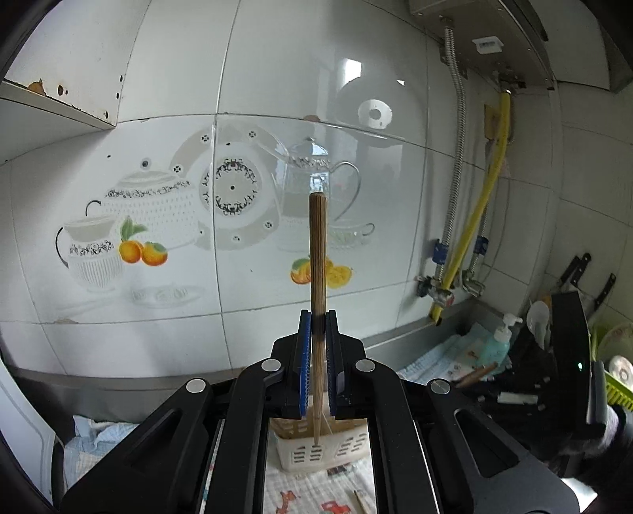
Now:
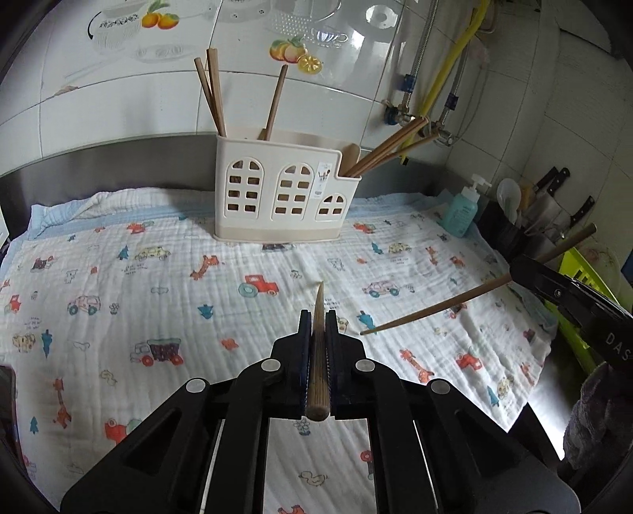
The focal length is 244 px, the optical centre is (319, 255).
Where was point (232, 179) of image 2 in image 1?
[295, 452]
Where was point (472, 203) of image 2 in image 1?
[504, 344]
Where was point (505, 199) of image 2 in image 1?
[535, 325]
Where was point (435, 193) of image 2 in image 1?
[467, 328]
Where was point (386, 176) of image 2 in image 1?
[422, 343]
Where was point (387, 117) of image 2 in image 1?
[419, 291]
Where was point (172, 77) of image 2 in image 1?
[187, 323]
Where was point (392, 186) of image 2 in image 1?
[428, 346]
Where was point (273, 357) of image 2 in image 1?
on the gripper
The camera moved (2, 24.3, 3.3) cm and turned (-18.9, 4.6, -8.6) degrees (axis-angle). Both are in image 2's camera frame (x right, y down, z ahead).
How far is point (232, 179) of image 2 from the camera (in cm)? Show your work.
Match in image 1: (295, 452)
Lens distortion: too large to triangulate
Estimated depth ~ 26.3 cm
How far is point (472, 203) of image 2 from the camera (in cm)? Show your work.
Match in image 1: (504, 344)
Lens distortion: too large to triangulate
Estimated depth ~ 48.6 cm
